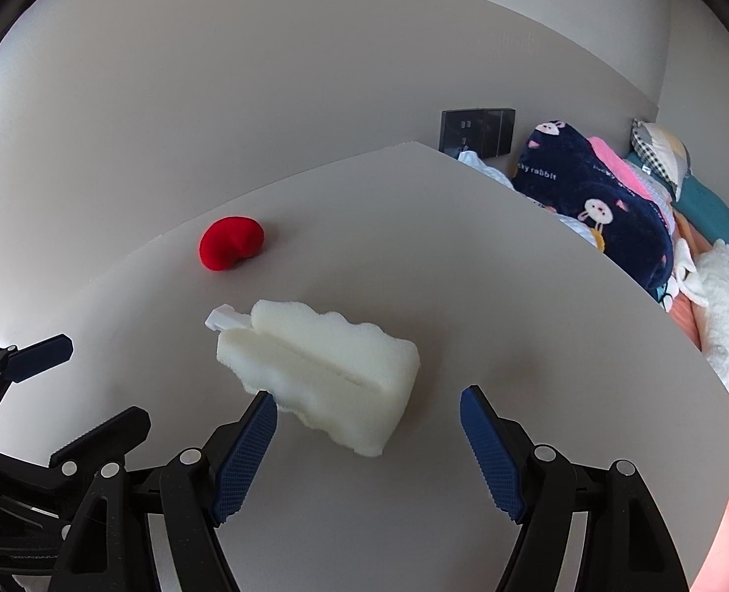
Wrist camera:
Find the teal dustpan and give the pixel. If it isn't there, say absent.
absent
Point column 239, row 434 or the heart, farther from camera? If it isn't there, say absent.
the heart
